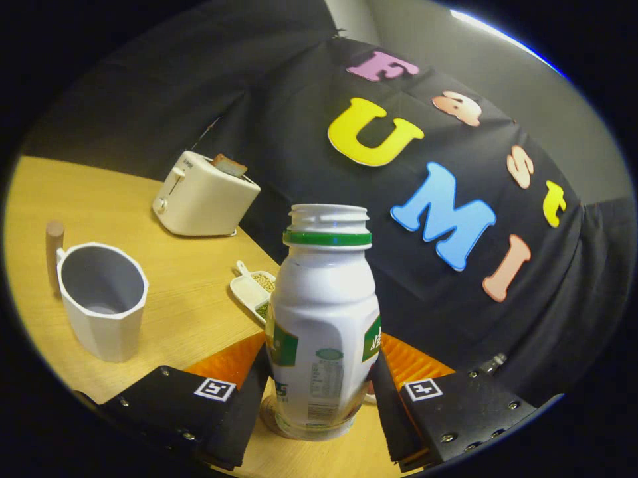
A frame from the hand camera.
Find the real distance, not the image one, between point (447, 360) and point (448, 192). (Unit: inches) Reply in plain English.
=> Around 28.1 inches.
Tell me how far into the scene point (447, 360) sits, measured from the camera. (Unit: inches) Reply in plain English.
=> 23.8 inches, roughly.
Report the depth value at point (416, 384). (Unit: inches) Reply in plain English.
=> Roughly 2.5 inches.
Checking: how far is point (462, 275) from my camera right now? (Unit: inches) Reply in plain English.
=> The depth is 23.8 inches.
